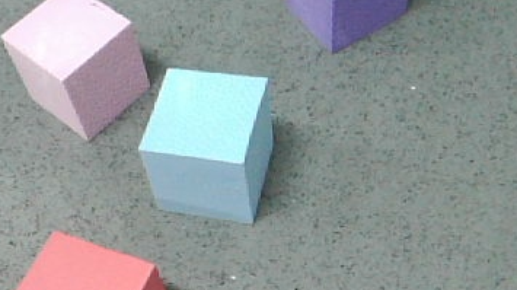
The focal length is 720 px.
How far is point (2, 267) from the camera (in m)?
0.438
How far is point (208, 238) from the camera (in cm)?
42.6
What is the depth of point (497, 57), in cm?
46.2
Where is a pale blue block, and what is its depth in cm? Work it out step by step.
Location: (208, 142)
Edge pixels: (195, 214), (217, 73)
Span in the image = sqrt((217 - 195)**2 + (214 - 73)**2) = 143 px
True span ~ 8.3 cm
Depth = focal length * true span / span in the image = 720 * 8.3 / 143 = 41.8 cm
